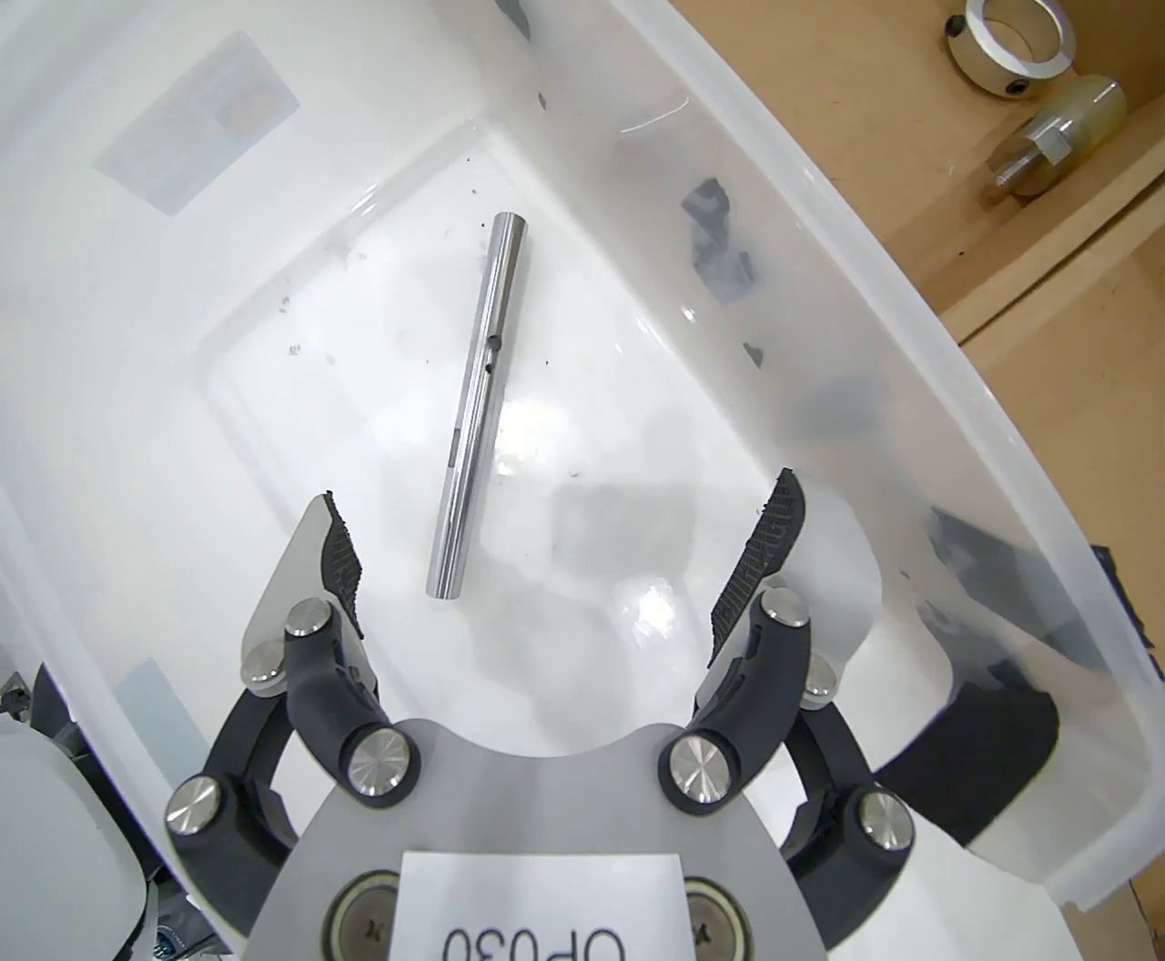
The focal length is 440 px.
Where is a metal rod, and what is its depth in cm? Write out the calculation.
Position in the image: (479, 400)
Edge pixels: (443, 600), (516, 214)
Apparent size = √((516 - 443)² + (600 - 214)²) = 393 px
Real size ≈ 16.0 cm
Distance = focal length · real size / apparent size = 440 · 16.0 / 393 = 17.9 cm
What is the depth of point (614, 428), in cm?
17.5
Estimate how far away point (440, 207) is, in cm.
18.4
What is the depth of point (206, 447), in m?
0.201
